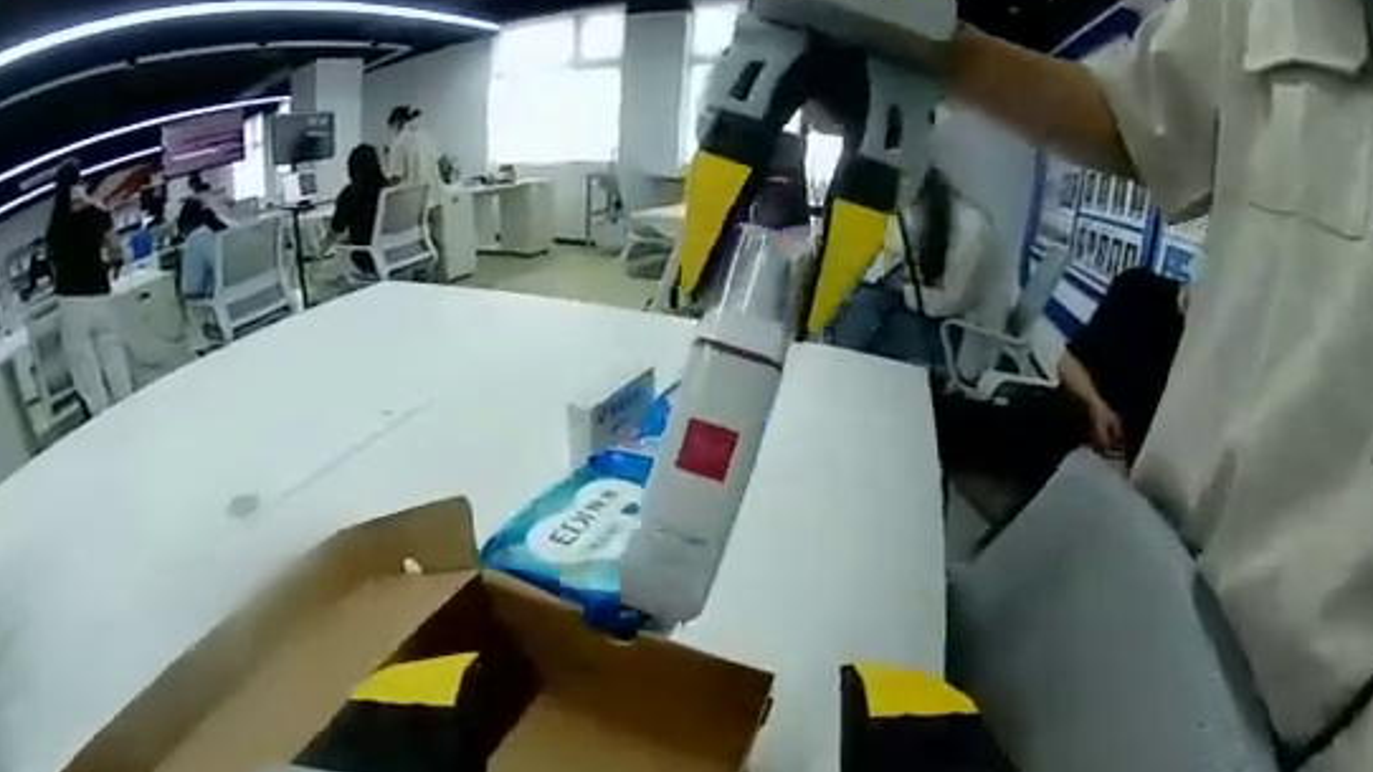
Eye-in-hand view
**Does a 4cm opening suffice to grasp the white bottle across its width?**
Yes.

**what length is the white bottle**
~12.1cm.

